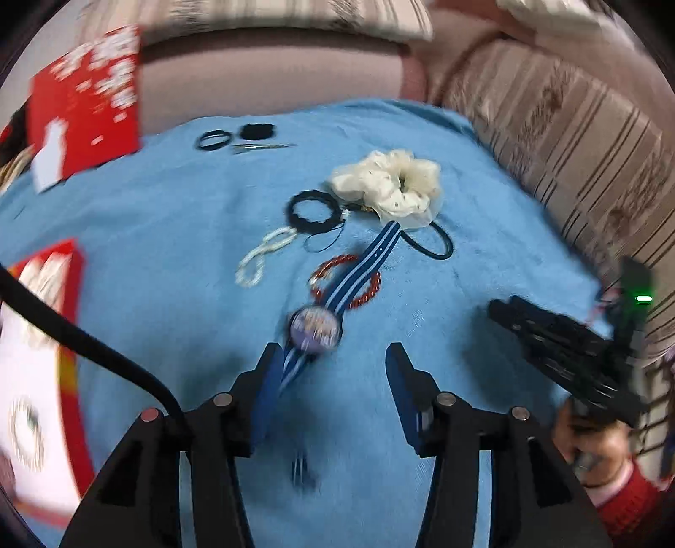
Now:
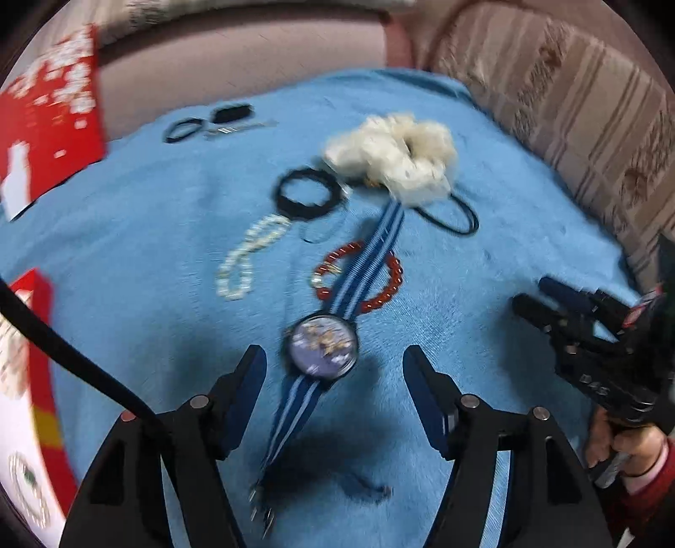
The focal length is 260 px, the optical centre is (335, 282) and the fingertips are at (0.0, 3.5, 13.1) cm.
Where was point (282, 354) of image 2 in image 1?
[282, 332]
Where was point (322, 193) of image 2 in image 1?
[326, 213]
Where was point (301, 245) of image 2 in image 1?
[303, 253]
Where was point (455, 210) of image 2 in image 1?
[435, 237]
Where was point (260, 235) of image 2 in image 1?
[272, 241]
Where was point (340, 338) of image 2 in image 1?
[328, 325]
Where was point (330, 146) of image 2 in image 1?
[336, 174]
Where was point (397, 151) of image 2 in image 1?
[390, 184]
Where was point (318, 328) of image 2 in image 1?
[313, 316]
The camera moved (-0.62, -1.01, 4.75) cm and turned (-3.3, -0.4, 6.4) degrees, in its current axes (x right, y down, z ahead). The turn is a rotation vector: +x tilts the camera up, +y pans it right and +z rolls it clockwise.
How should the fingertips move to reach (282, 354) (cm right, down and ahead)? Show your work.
Same point in image 1: (282, 332)
Lens distortion: small
Without the rotation = (282, 332) rotated by (3.3, 0.4, -6.4) degrees = (289, 322)
Disparity in y = 322 - 354 = -32 px
Pixels from centre = 322 - 282 = 40 px
Depth = (focal length · move down - pixels from centre · move ahead) / disparity = (260 · (-1.01) - 40 · 4.75) / (-32) = (-262.6 - 190) / (-32) = -452.6 / (-32) = 14.1 cm
Right of the camera ≈ -3.0 cm
Down from the camera ≈ 4.1 cm
From the fingertips = (right, down, depth) - fingertips = (-3.0, 4.1, 14.1) - (0.0, 3.5, 13.1) = (-3.0, 0.6, 1.0) cm
Between the fingers? maybe
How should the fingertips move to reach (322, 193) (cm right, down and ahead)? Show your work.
Same point in image 1: (326, 213)
Lens distortion: small
Without the rotation = (326, 213) rotated by (3.3, 0.4, -6.4) degrees = (319, 198)
Disparity in y = 198 - 193 = 5 px, too small to triangulate
Depth by eye ≈ 20.3 cm
Right of the camera ≈ -1.0 cm
Down from the camera ≈ -7.3 cm
From the fingertips = (right, down, depth) - fingertips = (-1.0, -7.3, 20.3) - (0.0, 3.5, 13.1) = (-1.0, -10.8, 7.2) cm
Between the fingers? no
